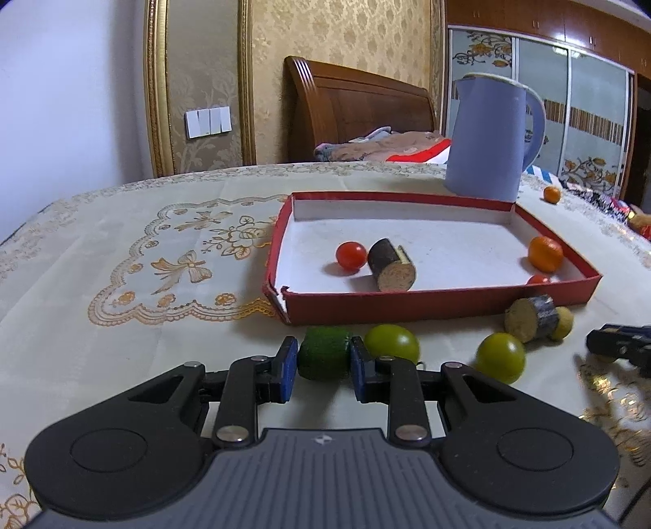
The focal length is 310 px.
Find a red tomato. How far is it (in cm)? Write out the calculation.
Location: (351, 254)
Edge pixels: (351, 241), (351, 270)
Apparent size = 270 - 241 = 29 px
Physical size ≈ 2.6 cm
Distance = focal length * physical size / apparent size = 310 * 2.6 / 29 = 27.8 cm
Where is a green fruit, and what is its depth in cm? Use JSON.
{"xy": [500, 353], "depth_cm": 15.6}
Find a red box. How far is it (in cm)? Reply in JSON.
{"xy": [466, 247], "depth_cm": 31.7}
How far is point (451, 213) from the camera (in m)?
0.372
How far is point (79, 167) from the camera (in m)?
0.631
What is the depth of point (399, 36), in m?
1.734
